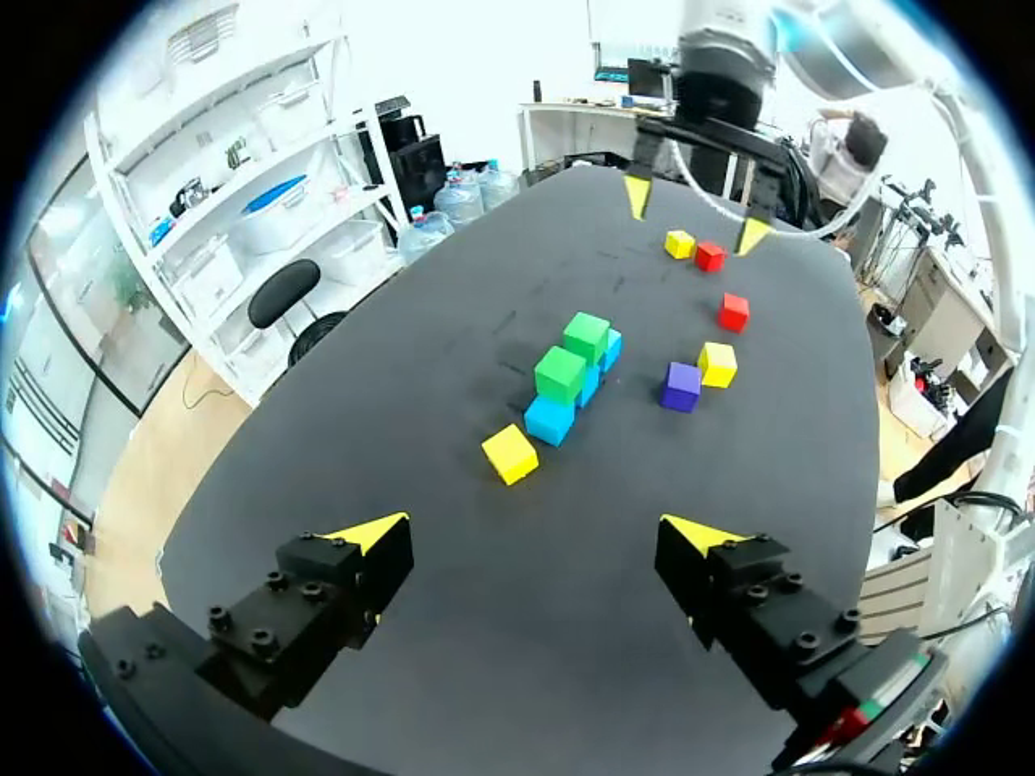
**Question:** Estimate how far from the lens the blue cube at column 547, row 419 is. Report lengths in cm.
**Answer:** 26.2 cm

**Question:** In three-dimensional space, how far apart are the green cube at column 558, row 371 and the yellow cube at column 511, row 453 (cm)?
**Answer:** 7.0 cm

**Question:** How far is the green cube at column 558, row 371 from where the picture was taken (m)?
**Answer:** 0.252 m

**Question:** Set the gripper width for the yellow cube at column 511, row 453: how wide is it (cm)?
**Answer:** 3.1 cm

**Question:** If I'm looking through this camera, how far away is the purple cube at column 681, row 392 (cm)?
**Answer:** 26.9 cm

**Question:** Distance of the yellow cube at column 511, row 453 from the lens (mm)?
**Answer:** 249 mm

